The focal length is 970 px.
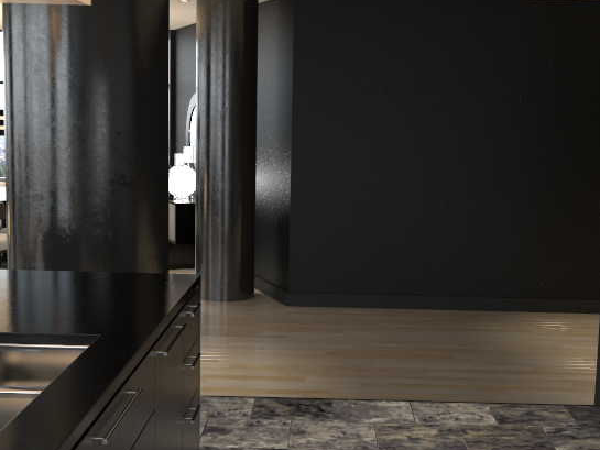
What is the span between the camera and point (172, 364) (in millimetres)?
3108

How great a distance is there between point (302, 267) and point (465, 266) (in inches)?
56.9

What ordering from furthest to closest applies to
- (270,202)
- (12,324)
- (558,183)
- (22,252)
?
(270,202)
(558,183)
(22,252)
(12,324)

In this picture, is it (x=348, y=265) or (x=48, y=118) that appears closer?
(x=48, y=118)

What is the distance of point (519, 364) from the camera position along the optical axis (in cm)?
672

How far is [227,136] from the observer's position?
8.64 metres

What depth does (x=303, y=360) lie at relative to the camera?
674 cm

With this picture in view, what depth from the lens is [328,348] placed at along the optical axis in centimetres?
711

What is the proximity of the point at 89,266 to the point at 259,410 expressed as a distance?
3.61 feet

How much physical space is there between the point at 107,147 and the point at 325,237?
4005 millimetres

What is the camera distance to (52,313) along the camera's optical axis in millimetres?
2998

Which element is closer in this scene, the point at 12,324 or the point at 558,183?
the point at 12,324

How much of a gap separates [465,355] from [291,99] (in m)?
2.85

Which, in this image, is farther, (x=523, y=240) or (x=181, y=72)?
(x=181, y=72)

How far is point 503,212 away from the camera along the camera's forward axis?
8.52m

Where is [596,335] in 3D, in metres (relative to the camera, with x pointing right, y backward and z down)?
(2.37, -7.71, 0.88)

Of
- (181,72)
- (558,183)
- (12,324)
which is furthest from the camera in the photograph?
(181,72)

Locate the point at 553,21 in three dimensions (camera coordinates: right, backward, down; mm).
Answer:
(2173, -8327, -1745)

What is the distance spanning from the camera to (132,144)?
489 centimetres

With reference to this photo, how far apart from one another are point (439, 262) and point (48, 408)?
6.78 m

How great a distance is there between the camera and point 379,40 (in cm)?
839

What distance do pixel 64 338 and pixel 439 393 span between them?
368cm

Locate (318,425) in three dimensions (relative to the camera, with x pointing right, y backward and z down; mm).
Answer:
(90, -4628, 960)
